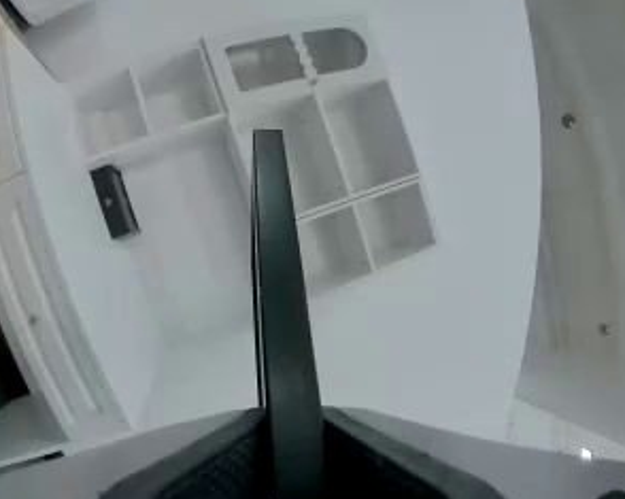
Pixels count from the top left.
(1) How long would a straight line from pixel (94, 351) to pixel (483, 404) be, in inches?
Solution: It comes to 67.6 in.
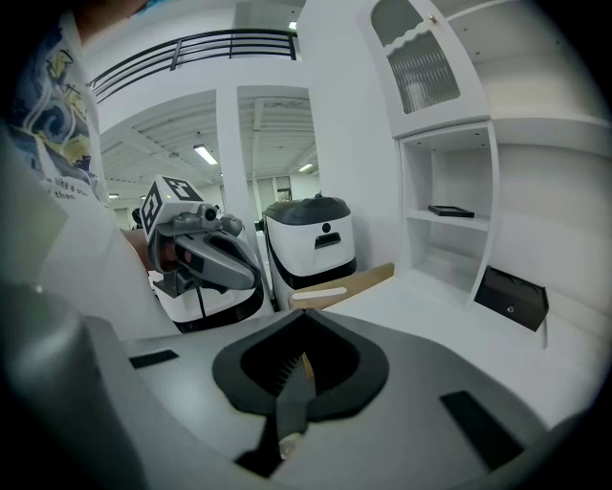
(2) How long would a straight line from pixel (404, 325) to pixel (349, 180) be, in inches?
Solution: It comes to 39.5 in.
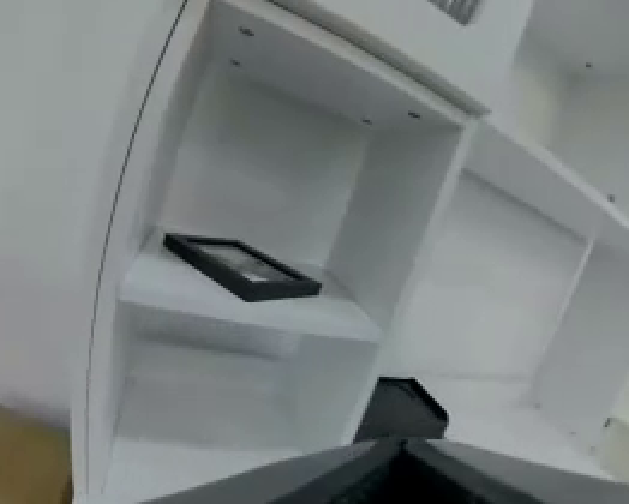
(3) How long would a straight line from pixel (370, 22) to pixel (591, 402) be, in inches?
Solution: It comes to 35.2 in.
